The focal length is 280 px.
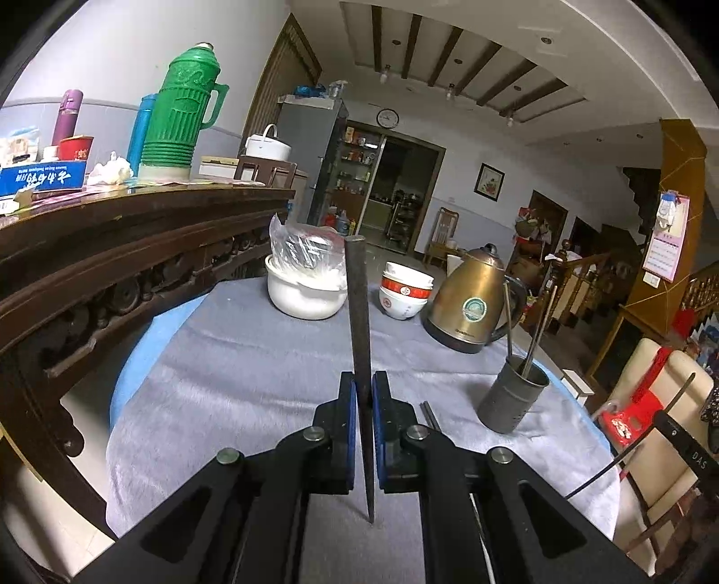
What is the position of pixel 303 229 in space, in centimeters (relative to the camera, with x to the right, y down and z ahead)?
(-10.1, -14.4, 48.4)

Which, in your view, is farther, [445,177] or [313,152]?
[445,177]

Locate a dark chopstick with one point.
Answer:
(358, 315)

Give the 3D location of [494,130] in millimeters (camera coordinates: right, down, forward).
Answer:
(2388, -3135, 3675)

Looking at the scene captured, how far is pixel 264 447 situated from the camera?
0.24m

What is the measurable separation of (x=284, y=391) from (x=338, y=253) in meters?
0.25

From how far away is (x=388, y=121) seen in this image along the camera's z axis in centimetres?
384.6

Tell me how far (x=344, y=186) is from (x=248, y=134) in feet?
8.36

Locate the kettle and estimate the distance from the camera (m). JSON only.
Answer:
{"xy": [472, 306], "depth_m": 0.535}

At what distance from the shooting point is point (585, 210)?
3989 mm

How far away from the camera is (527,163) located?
3.85m

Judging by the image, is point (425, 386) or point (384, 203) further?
point (384, 203)

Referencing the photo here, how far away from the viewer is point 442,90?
9.803ft

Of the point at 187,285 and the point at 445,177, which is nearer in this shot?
the point at 187,285

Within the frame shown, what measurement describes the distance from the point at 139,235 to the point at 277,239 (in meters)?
0.24

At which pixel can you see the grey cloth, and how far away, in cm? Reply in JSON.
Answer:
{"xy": [252, 360], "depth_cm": 36.1}

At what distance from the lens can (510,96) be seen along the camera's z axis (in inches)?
95.07

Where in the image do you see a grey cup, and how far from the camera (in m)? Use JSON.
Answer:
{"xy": [512, 402], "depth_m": 0.332}

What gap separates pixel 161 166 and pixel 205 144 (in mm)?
1607

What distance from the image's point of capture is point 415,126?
3846mm

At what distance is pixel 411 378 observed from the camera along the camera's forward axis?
1.423 feet

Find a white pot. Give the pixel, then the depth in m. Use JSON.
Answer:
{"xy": [306, 297], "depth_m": 0.475}
